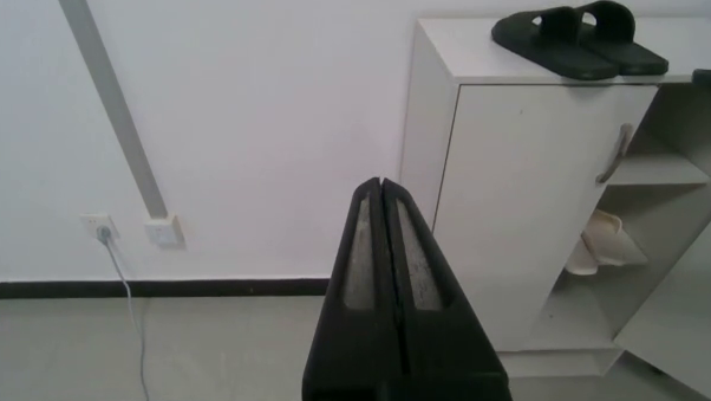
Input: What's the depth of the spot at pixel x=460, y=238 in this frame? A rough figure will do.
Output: About 57 cm.
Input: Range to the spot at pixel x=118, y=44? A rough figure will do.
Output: About 62 cm.
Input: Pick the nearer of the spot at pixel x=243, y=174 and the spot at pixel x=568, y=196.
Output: The spot at pixel x=568, y=196.
